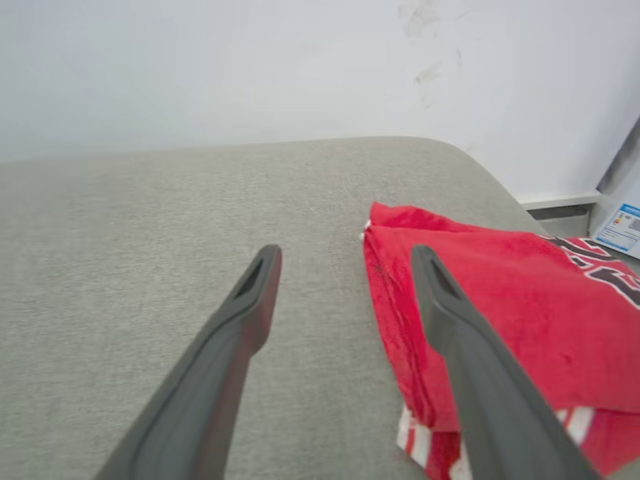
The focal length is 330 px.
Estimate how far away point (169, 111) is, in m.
0.508
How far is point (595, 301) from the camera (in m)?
0.187
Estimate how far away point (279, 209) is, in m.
0.281
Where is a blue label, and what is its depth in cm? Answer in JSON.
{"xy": [627, 226], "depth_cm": 70.3}
